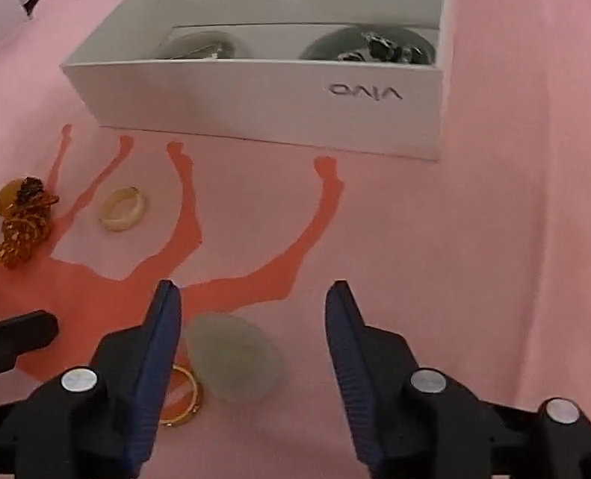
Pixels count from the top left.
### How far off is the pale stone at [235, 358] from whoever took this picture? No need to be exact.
15 cm

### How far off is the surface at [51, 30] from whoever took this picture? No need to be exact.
34 cm

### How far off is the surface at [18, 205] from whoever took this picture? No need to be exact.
19 cm

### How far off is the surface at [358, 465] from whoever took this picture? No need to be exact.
12 cm

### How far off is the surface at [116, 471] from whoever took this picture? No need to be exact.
6 cm

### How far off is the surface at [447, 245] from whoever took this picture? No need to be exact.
16 cm

